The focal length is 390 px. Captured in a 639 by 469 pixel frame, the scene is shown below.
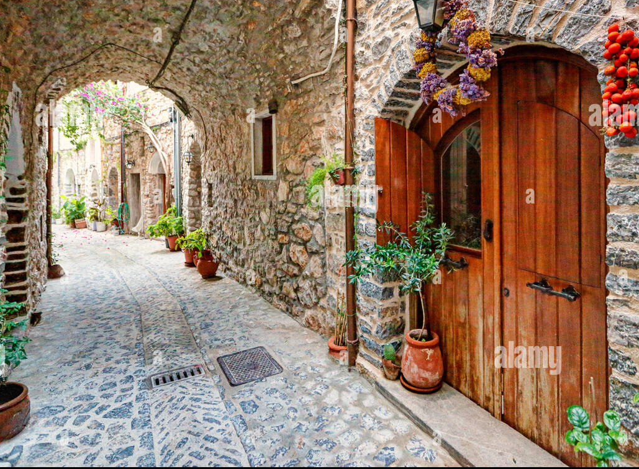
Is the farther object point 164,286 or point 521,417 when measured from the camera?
point 164,286

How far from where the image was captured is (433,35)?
2.05 meters

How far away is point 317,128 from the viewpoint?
3510 mm

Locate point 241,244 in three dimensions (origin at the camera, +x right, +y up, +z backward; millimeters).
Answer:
(-1130, -136, -5751)

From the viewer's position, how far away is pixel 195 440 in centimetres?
228

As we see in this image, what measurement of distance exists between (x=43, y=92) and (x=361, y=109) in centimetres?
436

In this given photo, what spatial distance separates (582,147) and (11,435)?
3.40 metres

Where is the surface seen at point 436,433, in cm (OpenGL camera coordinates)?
(67, -112, -217)

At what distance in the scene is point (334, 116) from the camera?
3.23 m

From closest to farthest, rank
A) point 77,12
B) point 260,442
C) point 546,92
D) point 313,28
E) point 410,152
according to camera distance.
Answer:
1. point 546,92
2. point 260,442
3. point 410,152
4. point 313,28
5. point 77,12

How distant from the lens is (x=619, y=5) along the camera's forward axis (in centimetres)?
132

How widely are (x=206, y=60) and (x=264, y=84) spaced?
1.04m

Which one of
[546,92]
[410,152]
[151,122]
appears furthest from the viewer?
[151,122]

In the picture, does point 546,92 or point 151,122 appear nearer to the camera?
point 546,92

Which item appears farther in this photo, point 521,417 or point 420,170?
point 420,170

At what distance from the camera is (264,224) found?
16.0 feet

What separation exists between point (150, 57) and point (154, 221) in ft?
22.7

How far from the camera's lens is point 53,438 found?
2323 mm

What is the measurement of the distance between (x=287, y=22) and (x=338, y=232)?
206 centimetres

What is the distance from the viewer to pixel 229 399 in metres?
2.71

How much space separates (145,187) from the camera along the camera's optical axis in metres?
11.3

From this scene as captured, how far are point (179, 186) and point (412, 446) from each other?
27.1ft

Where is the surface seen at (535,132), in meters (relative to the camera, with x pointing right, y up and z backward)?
(1.13, 0.53, -1.92)
